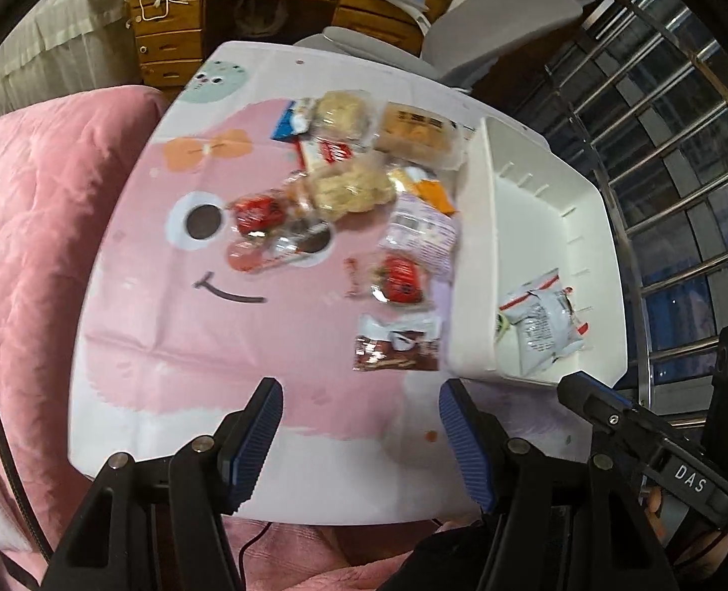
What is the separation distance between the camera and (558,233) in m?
0.43

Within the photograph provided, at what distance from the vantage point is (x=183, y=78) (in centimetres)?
92.9

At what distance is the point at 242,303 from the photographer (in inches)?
10.46

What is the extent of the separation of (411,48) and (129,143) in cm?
98.5

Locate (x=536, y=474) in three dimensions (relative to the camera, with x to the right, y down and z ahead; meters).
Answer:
(0.045, 0.045, 0.060)

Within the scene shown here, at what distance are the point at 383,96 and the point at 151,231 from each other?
37.2 centimetres

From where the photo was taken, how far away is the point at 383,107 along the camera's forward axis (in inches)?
13.58

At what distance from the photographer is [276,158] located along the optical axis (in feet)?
1.04

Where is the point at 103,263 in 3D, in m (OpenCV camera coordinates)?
(-0.267, -0.036, 0.232)

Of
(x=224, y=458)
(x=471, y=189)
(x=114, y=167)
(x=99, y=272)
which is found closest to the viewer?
(x=224, y=458)

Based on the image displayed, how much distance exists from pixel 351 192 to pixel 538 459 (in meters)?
0.27

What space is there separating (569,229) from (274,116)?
48.2 centimetres

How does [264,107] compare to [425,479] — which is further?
[264,107]

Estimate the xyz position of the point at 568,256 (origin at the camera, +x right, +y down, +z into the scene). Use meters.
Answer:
(0.330, -0.065, 0.416)

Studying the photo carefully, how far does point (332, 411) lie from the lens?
0.26 meters

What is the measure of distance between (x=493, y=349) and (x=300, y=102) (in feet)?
1.12

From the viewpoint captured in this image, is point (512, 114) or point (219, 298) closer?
point (219, 298)

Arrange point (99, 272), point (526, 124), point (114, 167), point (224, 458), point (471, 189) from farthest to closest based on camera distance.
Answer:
point (526, 124) → point (114, 167) → point (471, 189) → point (99, 272) → point (224, 458)

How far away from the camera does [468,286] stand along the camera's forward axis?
0.29 m

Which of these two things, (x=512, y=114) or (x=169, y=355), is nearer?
(x=169, y=355)

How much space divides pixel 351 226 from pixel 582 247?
0.37 meters

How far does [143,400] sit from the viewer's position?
214mm

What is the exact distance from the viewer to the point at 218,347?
24.9 cm
